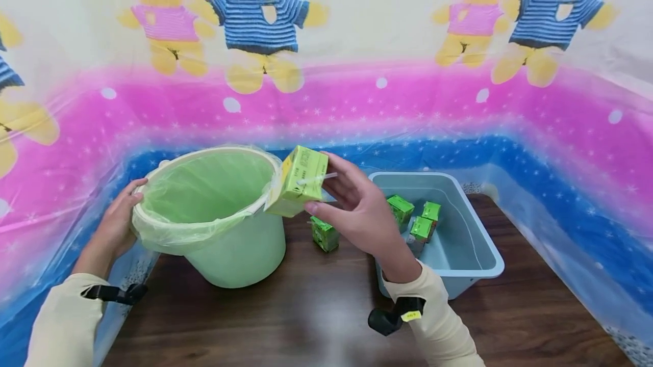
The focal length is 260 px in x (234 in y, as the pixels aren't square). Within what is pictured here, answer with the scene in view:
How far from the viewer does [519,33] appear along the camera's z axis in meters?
0.588

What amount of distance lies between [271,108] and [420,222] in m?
0.473

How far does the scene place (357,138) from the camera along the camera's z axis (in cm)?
70.8

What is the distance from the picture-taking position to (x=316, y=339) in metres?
0.499

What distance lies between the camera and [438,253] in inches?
26.83

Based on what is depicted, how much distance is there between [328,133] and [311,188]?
17.33 inches

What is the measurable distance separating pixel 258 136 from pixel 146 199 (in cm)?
29.7

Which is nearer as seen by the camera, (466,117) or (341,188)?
(341,188)

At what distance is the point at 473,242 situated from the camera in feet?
1.798

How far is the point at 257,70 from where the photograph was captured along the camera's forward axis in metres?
0.554

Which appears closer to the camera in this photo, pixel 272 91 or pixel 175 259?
pixel 272 91

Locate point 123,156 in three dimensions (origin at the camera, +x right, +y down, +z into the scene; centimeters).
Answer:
(-48.8, -7.6, 60.1)

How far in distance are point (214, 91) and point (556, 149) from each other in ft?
2.672

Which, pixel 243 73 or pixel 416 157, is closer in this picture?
pixel 243 73

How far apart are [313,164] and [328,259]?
0.454 metres

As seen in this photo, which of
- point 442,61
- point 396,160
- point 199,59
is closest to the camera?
point 199,59

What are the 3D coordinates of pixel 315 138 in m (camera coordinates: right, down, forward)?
(-0.042, -0.141, 0.687)

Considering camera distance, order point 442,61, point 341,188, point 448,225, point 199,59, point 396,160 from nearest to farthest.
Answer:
1. point 341,188
2. point 199,59
3. point 442,61
4. point 448,225
5. point 396,160

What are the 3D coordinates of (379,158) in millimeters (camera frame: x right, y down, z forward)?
(145, -90, 760)

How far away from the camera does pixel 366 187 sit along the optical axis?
280 mm

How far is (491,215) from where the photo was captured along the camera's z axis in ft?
2.658

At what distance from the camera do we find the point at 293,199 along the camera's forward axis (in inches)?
10.81

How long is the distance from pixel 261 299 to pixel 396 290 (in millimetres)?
370
